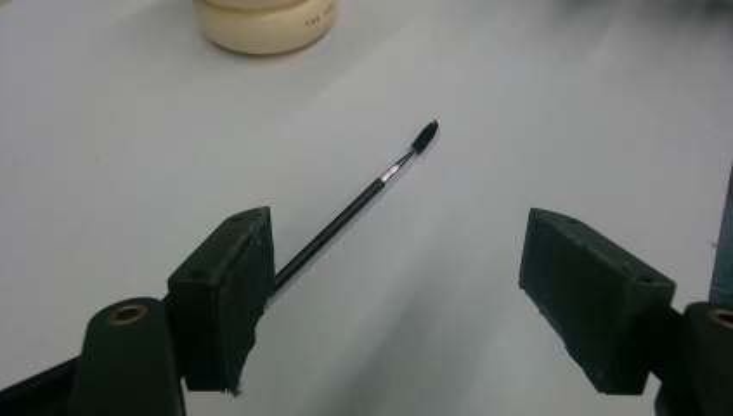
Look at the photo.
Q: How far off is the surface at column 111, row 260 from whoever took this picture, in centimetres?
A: 18.3 centimeters
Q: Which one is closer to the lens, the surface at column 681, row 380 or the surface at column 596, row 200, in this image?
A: the surface at column 681, row 380
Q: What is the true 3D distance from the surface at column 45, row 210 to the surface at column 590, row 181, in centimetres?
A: 29.8 centimeters
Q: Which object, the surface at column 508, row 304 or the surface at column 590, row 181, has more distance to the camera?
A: the surface at column 590, row 181
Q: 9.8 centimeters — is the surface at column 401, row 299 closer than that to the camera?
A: no
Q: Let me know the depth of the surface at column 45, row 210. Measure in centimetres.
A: 19.7 centimeters
